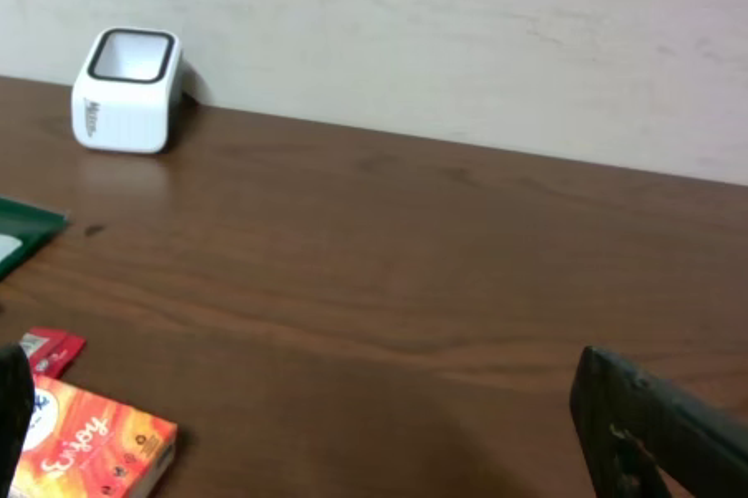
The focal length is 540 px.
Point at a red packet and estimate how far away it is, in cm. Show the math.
Position in the image: (53, 346)
Opposite edges: (23, 345), (74, 358)
Apparent size = √((74 − 23)² + (358 − 345)²) = 53 px
Physical size ≈ 2.9 cm
Distance = focal length × physical size ÷ apparent size = 540 × 2.9 ÷ 53 = 29.5 cm
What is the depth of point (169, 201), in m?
0.444
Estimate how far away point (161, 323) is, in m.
0.326
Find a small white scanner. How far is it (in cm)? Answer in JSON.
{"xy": [126, 86], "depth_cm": 48.2}
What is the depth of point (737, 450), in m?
0.063
